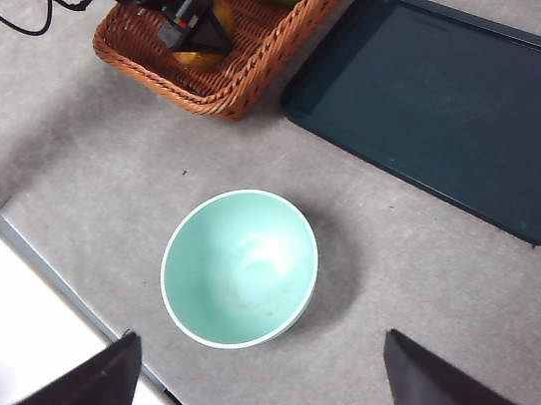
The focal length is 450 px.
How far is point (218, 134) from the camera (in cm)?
44.2
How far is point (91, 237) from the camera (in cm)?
44.1
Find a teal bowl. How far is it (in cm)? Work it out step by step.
Pixel: (240, 263)
Endpoints: (239, 191), (239, 347)
Size in the image = 347 - 191 = 156 px
True size ~ 12.0 cm
Distance from the camera = focal length * true size / size in the image = 450 * 12.0 / 156 = 34.6 cm
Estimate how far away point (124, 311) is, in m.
0.402
